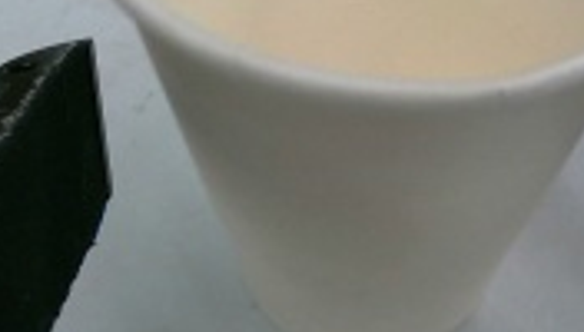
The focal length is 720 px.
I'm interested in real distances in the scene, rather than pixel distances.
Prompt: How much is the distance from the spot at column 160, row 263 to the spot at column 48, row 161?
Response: 6.9 cm.

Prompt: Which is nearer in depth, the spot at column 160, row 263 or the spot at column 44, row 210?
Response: The spot at column 44, row 210.

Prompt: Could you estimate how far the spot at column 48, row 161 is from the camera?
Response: 8.6 cm.

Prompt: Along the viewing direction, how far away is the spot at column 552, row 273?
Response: 14.7 cm.

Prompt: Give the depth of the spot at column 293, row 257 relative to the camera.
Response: 10.3 cm.

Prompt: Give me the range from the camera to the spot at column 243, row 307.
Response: 14.6 cm.

